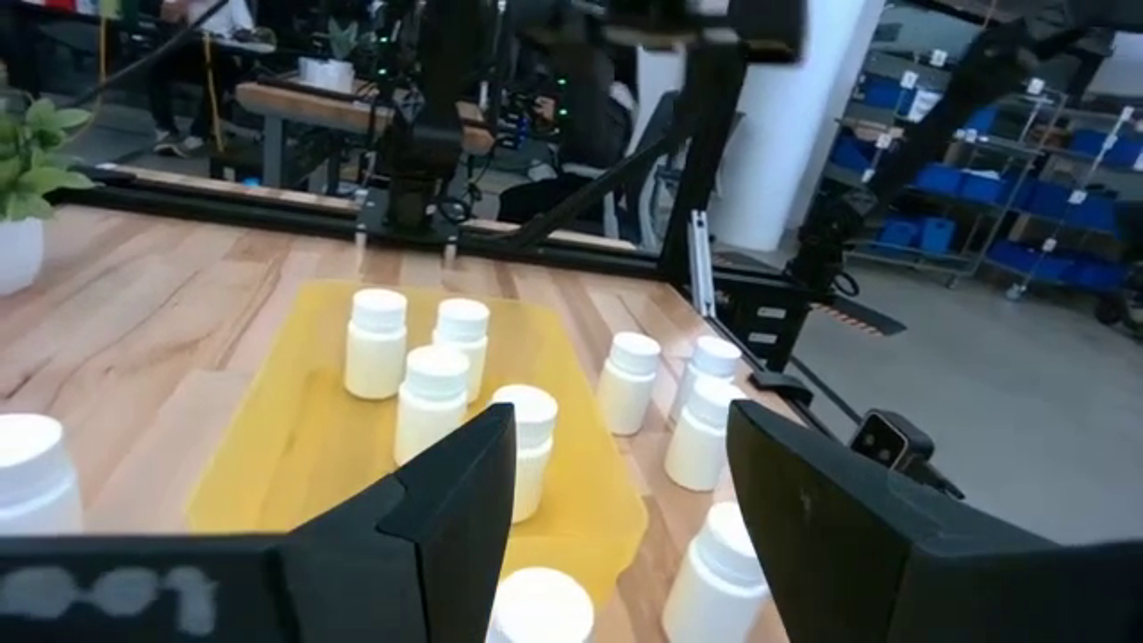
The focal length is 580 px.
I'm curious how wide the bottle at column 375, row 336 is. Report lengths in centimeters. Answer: 3.8
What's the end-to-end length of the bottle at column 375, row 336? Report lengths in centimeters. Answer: 7.7
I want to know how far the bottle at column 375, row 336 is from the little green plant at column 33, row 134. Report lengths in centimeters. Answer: 28.8
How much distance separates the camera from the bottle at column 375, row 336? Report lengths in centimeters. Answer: 38.9
